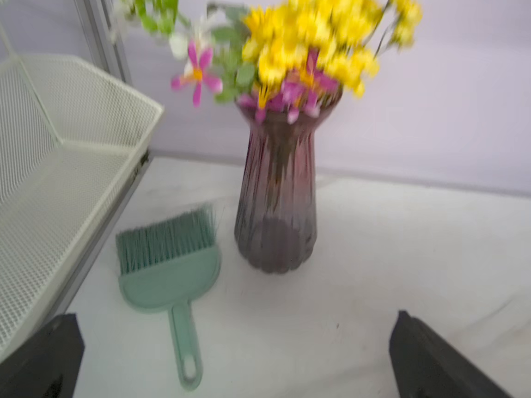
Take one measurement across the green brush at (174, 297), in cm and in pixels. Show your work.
Real size ≈ 19.0 cm
Edge pixels: (161, 222), (191, 389)
Size in the image = √((191 - 161)² + (389 - 222)²) = 170 px
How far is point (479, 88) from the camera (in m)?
0.404
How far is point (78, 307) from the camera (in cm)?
35.4
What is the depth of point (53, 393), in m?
0.082
